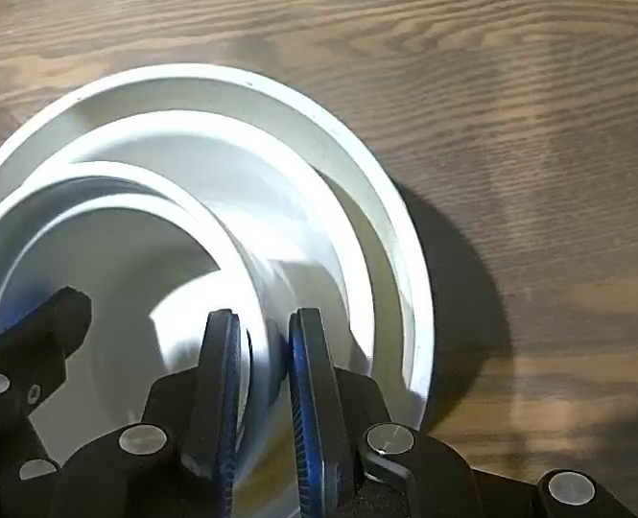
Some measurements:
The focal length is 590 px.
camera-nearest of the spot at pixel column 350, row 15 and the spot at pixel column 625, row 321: The spot at pixel column 625, row 321
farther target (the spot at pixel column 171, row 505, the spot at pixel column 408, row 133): The spot at pixel column 408, row 133
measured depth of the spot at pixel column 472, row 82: 0.192 m
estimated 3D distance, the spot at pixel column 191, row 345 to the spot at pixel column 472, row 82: 0.126 m
